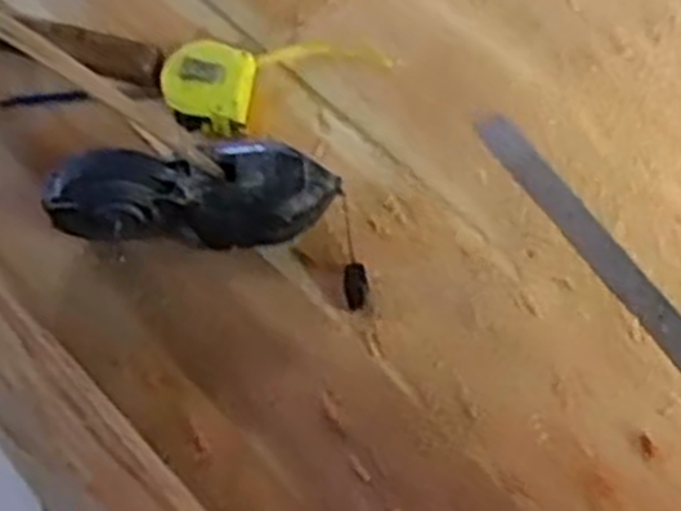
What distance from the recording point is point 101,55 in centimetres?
82.0

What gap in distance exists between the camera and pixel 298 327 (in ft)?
2.307

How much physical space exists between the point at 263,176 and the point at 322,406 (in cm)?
16.6

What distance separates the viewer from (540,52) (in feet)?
2.694

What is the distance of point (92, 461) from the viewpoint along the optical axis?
54.4 cm

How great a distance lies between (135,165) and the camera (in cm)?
70.7

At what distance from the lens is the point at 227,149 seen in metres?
0.735

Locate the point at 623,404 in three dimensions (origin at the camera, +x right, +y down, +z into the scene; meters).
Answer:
(0.191, 0.101, 0.660)

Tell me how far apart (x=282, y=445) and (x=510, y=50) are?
1.233 feet

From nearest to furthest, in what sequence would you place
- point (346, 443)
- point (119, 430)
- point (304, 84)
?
1. point (119, 430)
2. point (346, 443)
3. point (304, 84)

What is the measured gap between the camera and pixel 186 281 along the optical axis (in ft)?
2.394

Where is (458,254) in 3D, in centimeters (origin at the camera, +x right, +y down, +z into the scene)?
(8.7, -0.1, 73.1)

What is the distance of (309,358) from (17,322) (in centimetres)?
18.9

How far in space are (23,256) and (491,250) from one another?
33.8 cm

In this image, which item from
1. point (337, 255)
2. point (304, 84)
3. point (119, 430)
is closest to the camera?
point (119, 430)

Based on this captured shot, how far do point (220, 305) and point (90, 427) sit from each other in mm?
166

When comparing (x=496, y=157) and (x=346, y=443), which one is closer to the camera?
(x=346, y=443)

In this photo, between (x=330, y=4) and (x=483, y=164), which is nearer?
(x=483, y=164)

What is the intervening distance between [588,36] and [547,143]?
114 mm

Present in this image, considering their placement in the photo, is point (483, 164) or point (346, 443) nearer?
point (346, 443)

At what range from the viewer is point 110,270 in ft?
2.421

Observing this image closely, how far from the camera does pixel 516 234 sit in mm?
735

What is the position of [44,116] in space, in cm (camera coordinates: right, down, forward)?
(-22.8, -10.6, 81.1)
